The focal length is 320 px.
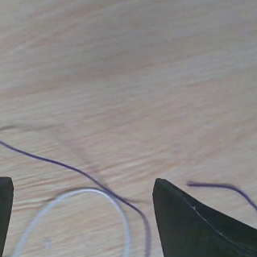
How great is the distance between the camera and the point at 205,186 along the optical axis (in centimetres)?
24.7

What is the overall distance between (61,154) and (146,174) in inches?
2.66

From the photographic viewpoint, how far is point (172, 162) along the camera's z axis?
0.808 feet

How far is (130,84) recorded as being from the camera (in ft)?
0.81

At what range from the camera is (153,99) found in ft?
0.81

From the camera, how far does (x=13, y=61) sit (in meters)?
0.24

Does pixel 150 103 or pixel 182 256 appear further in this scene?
pixel 150 103

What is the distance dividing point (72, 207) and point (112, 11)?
155 millimetres

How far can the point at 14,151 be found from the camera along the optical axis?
24.0 cm

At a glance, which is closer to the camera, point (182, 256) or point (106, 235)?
point (182, 256)

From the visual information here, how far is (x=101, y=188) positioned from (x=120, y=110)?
0.06 meters

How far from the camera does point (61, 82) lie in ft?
0.80

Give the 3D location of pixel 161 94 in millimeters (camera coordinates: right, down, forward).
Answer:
(23, -26, 248)

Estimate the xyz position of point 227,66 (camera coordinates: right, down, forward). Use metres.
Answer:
(0.073, -0.047, 0.252)

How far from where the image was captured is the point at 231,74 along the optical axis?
0.25m

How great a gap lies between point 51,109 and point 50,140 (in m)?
0.03

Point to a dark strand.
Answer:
(58,164)
